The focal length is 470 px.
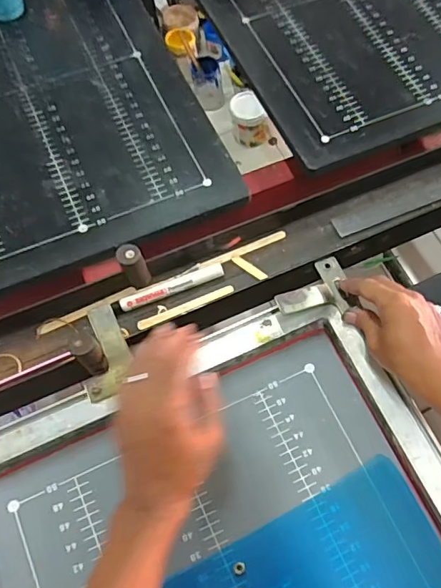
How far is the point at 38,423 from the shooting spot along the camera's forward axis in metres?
0.47

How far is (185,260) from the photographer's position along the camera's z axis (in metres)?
0.56

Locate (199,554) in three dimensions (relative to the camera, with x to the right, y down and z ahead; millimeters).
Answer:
(-20, 243, 410)

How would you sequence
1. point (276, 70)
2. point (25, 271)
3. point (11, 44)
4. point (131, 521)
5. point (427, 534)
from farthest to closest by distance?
point (11, 44), point (276, 70), point (25, 271), point (427, 534), point (131, 521)

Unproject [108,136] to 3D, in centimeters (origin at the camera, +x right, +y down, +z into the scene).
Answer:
(-13.7, -19.4, 68.9)

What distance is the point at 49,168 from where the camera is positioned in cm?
66.7

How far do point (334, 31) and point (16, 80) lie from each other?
0.46 meters

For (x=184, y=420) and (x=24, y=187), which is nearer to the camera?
(x=184, y=420)

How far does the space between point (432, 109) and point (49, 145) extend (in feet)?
1.69

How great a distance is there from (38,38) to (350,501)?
2.517 ft

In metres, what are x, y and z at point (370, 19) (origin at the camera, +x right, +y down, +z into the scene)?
(0.236, -0.407, 0.767)

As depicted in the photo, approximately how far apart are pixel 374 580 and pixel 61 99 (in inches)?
28.00

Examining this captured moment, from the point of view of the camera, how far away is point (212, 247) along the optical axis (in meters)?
0.56

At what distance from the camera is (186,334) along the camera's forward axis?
0.43 m

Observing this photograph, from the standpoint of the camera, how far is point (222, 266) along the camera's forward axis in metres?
0.56

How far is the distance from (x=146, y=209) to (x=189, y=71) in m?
1.53

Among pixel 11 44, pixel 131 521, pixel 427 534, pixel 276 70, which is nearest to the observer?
pixel 131 521

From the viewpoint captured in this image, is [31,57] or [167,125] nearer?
[167,125]

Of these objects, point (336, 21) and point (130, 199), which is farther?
point (336, 21)

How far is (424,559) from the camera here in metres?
0.38

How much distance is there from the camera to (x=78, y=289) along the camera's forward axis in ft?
1.94

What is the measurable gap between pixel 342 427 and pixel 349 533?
105 millimetres

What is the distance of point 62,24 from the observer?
80.7cm
